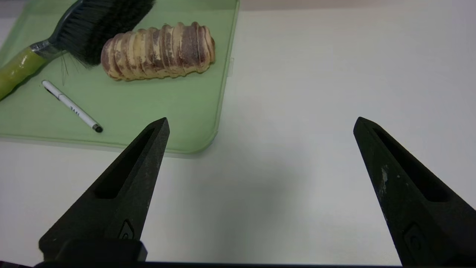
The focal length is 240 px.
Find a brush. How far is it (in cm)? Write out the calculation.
Location: (95, 19)
Edge pixels: (56, 26), (91, 65)
Size in pixels = √((91 − 56)² + (65 − 26)²) = 52 px
Physical size ≈ 7.1 cm
Distance from the camera = focal length × physical size ÷ size in pixels = 240 × 7.1 ÷ 52 = 32.8 cm
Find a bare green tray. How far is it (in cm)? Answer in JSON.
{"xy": [124, 104], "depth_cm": 32.1}
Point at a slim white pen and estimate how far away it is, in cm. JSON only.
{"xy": [61, 97], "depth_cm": 33.5}
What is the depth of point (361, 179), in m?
0.245
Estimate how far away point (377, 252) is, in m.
0.220
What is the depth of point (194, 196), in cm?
26.5
